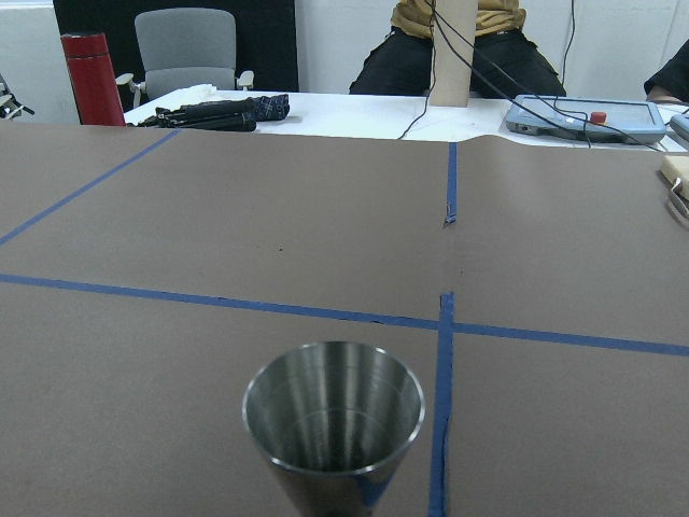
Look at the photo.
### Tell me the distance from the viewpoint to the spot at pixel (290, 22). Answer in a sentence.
The scene depth at the spot at pixel (290, 22) is 88.5 inches.

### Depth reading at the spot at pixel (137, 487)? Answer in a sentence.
The scene depth at the spot at pixel (137, 487) is 9.5 inches.

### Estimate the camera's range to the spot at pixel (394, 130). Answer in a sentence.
The camera is separated from the spot at pixel (394, 130) by 42.0 inches.

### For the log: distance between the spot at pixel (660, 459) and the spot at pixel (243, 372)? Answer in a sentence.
The Euclidean distance from the spot at pixel (660, 459) to the spot at pixel (243, 372) measures 9.0 inches.

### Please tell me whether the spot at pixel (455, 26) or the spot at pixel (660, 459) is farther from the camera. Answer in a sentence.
Out of the spot at pixel (455, 26) and the spot at pixel (660, 459), the one further from the camera is the spot at pixel (455, 26).

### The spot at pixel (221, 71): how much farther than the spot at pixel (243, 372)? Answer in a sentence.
How much farther the spot at pixel (221, 71) is than the spot at pixel (243, 372) from the camera: 77.3 inches.

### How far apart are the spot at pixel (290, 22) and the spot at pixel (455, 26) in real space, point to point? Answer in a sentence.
A string stretched from the spot at pixel (290, 22) to the spot at pixel (455, 26) would measure 52.4 inches.

